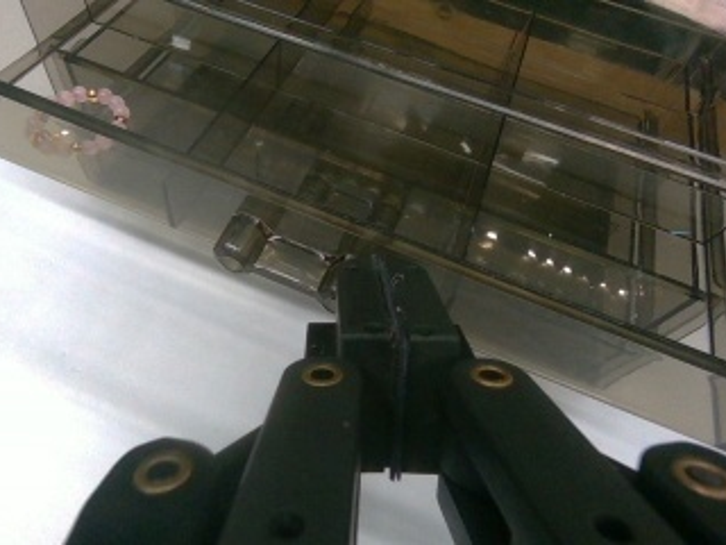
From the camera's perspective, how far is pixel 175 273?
0.20 metres

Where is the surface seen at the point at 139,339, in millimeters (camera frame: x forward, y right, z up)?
(182, -85, -26)

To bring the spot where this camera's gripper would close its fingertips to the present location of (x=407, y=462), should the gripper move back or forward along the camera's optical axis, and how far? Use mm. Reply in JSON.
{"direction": "back", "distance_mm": 31}

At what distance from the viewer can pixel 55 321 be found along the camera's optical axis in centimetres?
18.0

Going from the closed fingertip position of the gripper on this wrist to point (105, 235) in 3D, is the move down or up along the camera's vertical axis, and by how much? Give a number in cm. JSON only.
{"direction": "up", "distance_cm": 2.2}

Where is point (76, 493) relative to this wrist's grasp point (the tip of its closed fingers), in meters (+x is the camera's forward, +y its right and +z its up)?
(0.040, -0.094, -0.065)

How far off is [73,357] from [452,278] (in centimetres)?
14.6

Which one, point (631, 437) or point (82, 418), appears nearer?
point (82, 418)

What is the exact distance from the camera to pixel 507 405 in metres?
0.07

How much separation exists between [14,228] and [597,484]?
0.23 metres

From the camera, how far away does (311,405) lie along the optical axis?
66mm

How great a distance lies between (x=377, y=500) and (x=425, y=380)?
109 mm

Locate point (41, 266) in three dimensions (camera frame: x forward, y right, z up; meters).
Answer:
(0.190, -0.130, 0.002)

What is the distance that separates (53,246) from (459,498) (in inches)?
7.62

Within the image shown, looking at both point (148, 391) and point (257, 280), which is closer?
point (148, 391)

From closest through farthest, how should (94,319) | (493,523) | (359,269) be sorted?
(493,523) < (359,269) < (94,319)

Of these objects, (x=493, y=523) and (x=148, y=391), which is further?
(x=148, y=391)

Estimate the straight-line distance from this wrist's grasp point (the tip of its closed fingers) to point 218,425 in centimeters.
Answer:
9.2

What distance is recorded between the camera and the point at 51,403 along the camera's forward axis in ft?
0.54

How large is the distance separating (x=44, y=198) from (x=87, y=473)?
0.397 ft

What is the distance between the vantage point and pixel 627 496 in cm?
5.3

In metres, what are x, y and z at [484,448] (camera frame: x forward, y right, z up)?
(0.062, 0.015, -0.022)

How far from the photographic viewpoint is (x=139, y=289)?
193 millimetres

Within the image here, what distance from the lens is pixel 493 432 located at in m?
0.06

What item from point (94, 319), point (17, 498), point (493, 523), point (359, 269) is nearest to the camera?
point (493, 523)

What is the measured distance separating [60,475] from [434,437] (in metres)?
0.14

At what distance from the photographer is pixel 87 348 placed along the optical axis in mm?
177
